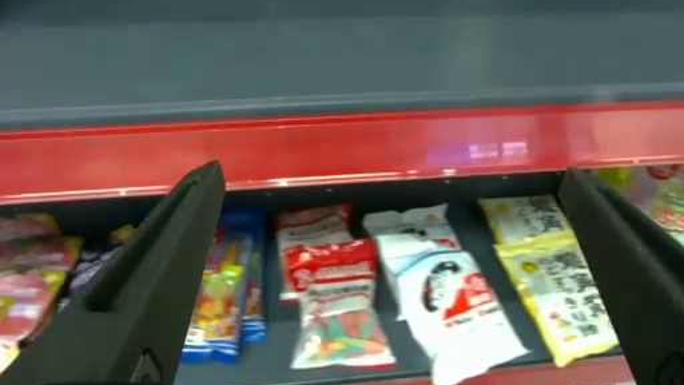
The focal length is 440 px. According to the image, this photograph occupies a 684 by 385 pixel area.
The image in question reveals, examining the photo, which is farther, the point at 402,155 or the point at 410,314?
the point at 410,314

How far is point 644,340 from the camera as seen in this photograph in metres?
0.088

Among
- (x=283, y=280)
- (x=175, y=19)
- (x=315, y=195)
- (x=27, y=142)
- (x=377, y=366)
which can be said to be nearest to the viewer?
(x=27, y=142)

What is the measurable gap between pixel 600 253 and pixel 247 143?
17.2 centimetres

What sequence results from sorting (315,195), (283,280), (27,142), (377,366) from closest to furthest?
1. (27,142)
2. (377,366)
3. (283,280)
4. (315,195)

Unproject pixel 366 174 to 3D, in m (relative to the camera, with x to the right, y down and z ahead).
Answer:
(0.014, -0.010, 0.235)

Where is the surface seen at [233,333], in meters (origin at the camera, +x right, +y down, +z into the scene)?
(-0.125, 0.164, 0.511)

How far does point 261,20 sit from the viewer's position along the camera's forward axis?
318mm

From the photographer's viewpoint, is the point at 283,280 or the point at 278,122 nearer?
the point at 278,122

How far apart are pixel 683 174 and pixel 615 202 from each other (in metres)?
0.536

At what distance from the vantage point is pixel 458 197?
2.200 ft

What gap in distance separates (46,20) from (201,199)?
30.3cm

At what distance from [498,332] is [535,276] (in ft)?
0.367

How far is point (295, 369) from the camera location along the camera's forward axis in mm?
503

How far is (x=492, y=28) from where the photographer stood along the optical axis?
303 millimetres

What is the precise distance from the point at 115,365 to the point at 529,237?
0.628 meters

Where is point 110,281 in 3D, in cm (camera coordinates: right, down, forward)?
(-4.5, 1.7, 8.6)

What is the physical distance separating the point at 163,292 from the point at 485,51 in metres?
0.252

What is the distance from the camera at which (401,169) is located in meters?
0.236

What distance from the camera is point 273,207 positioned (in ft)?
2.144

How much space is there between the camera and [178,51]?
0.929ft

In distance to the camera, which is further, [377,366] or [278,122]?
[377,366]

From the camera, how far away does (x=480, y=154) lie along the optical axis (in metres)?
0.237
